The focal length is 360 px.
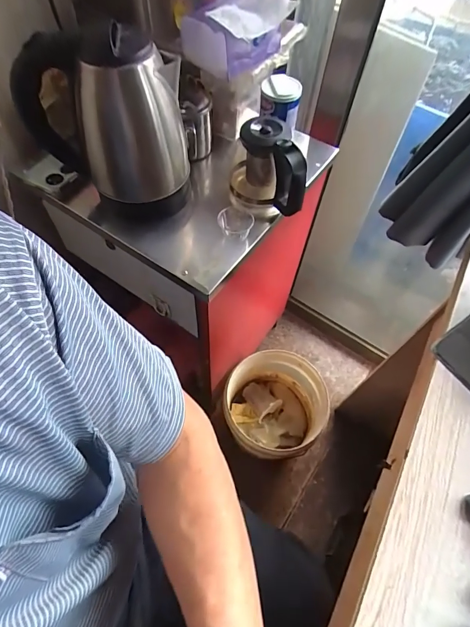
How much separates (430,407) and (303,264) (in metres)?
0.90

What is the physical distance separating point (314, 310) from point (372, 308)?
7.60 inches

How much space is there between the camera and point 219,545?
29.1 centimetres

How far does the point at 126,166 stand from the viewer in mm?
502

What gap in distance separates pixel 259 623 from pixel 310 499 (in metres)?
0.82

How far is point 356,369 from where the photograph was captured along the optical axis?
4.040 ft

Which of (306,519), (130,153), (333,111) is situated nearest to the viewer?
(130,153)

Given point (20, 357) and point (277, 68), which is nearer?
point (20, 357)

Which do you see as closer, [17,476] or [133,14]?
[17,476]

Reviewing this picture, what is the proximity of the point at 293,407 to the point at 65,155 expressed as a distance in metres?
0.89

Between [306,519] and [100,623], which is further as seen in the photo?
[306,519]

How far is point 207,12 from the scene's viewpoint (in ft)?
1.55

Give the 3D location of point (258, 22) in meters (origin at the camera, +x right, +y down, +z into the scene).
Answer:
(0.031, -0.385, 0.475)

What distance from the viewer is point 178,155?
0.55 metres

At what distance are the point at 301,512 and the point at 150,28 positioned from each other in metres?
1.13

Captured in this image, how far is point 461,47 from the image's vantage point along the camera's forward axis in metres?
1.18

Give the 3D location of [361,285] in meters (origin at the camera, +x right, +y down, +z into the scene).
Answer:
(0.415, -0.094, 1.196)

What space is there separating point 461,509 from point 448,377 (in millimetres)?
136

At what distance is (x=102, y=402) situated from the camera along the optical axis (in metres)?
0.26

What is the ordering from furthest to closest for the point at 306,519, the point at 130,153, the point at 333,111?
1. the point at 306,519
2. the point at 333,111
3. the point at 130,153

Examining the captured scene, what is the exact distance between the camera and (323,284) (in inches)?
48.97

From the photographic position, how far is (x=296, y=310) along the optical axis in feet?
4.25

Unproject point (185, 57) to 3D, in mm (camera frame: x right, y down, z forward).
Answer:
(-78, -410, 573)
